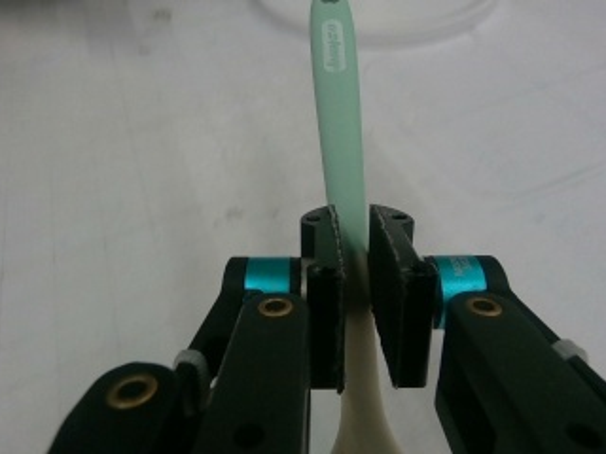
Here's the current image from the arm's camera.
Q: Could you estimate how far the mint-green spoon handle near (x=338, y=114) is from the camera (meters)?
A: 0.108
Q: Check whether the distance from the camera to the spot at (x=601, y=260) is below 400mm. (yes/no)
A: Yes.
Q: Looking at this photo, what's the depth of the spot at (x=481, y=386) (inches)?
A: 2.3
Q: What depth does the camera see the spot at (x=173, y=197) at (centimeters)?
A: 21.7
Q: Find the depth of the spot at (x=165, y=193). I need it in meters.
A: 0.219
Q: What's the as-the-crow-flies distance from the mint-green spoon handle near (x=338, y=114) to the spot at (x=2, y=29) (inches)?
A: 15.0
